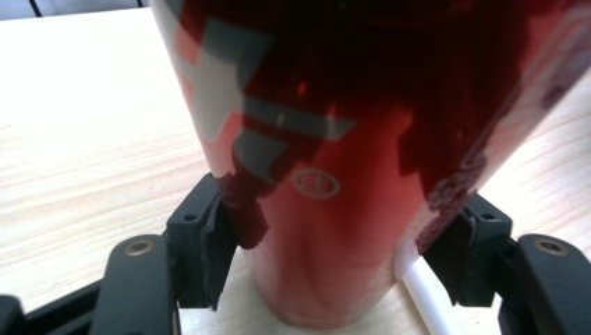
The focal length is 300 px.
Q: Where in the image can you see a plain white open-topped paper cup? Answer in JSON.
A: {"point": null}
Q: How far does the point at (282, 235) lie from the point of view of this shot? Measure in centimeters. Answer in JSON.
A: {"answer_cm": 6.1}
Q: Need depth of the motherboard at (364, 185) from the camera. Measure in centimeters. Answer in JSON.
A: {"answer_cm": null}
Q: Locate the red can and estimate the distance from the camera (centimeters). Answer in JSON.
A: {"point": [328, 210], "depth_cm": 5.2}
